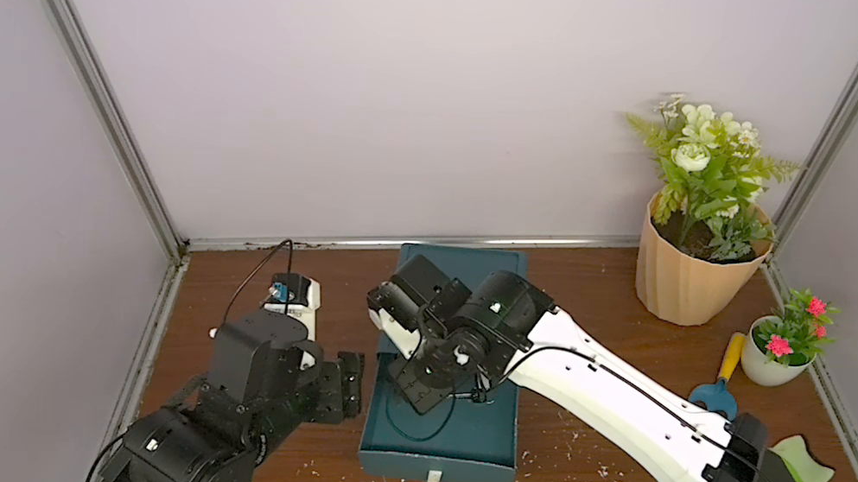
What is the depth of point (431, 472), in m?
0.742
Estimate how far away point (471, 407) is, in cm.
83.8
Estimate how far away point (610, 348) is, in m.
0.532
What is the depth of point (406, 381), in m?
0.685
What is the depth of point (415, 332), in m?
0.603
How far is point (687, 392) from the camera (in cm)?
101.7
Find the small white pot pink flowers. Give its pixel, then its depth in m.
(774, 354), 0.932 m
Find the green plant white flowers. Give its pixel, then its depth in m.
(715, 167), 0.914 m
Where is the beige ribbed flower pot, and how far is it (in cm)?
(677, 288), 102.0 cm
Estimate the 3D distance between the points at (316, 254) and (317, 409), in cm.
69.4
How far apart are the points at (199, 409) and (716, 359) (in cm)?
87.3
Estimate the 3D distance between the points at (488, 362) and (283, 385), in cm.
17.5
